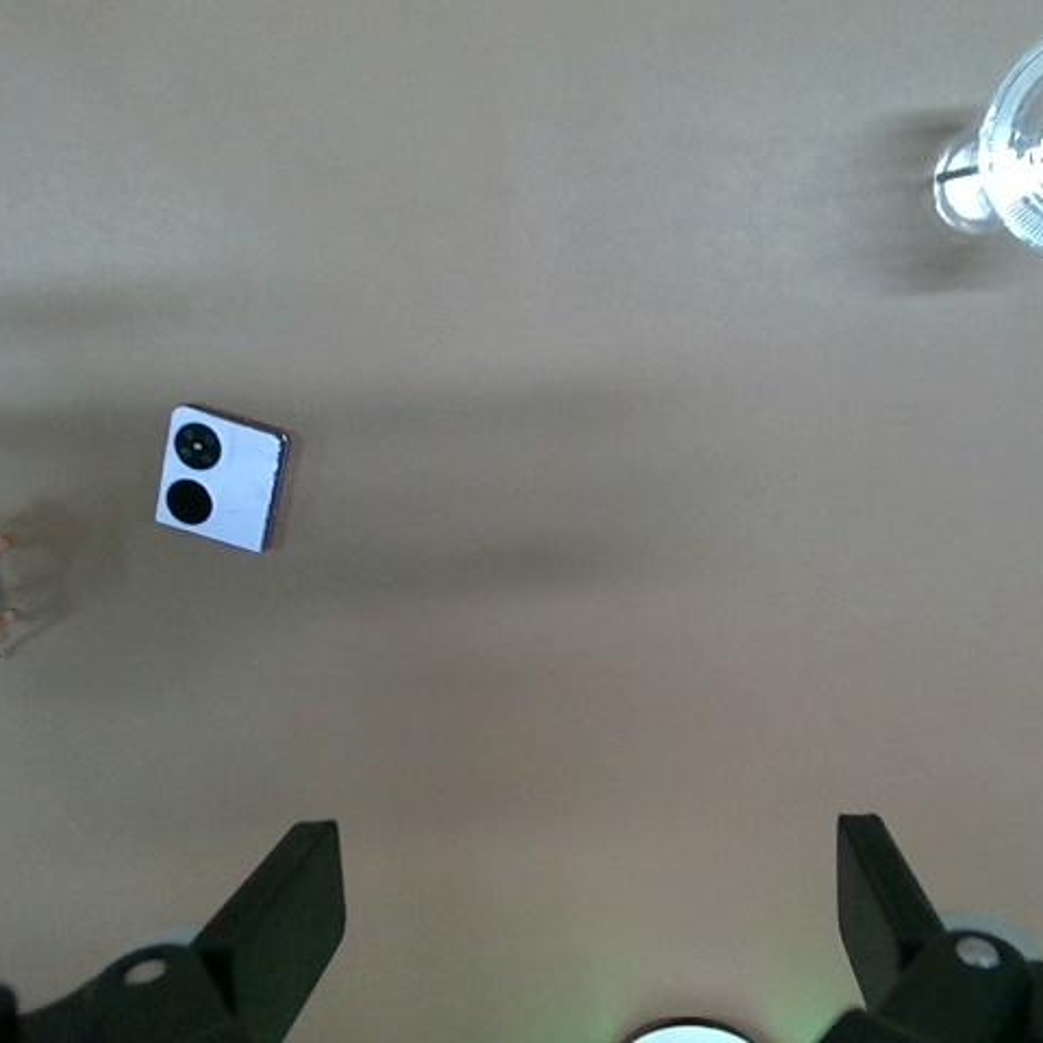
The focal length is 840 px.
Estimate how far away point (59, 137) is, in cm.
51.8
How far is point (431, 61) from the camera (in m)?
0.496
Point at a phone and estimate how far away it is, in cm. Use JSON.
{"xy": [222, 457], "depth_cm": 55.0}
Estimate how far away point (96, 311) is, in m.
0.546
